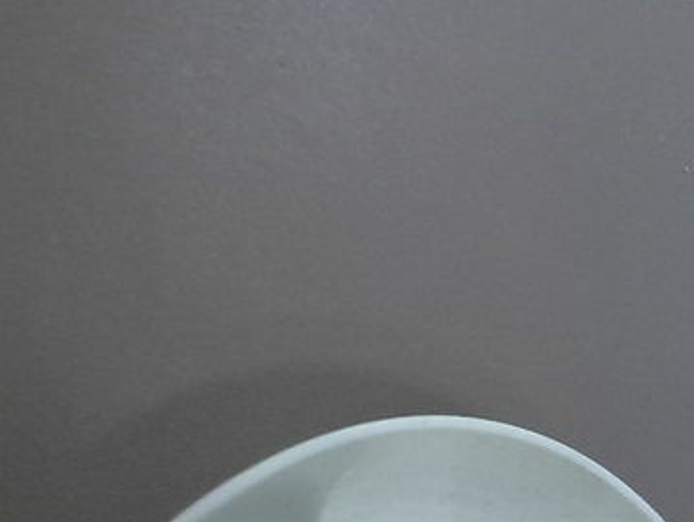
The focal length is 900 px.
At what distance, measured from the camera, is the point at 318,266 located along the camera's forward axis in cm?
22.0

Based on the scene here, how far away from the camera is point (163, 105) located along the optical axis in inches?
8.29

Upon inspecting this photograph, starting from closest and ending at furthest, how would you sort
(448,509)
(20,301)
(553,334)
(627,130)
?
(20,301)
(448,509)
(553,334)
(627,130)

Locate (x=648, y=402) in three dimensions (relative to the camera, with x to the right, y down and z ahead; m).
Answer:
(0.090, 0.043, 0.264)

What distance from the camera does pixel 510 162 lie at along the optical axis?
0.851 ft

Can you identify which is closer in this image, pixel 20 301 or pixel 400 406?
pixel 20 301

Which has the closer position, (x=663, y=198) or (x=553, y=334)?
(x=553, y=334)

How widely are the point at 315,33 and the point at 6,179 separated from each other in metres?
0.09

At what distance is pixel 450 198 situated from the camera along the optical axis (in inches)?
9.65

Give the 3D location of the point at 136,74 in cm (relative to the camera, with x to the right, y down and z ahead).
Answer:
(-4.7, -4.2, 20.9)

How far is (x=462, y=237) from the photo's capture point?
0.24 m

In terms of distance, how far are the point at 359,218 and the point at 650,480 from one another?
11.7 centimetres

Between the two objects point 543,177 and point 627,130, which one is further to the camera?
point 627,130

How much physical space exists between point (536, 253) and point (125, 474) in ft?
0.42

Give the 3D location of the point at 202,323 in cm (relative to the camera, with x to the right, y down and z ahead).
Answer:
(-3.2, 1.4, 20.3)

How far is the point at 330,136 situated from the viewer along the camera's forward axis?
23.1 centimetres

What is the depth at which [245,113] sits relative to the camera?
22.0 centimetres

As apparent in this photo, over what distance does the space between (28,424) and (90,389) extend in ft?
0.04

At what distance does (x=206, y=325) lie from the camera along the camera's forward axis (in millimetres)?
203

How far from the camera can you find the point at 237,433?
0.20 m

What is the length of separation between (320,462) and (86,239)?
0.07 meters

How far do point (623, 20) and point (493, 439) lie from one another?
16.5 centimetres

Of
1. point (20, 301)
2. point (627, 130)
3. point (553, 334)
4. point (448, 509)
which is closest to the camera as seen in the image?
point (20, 301)
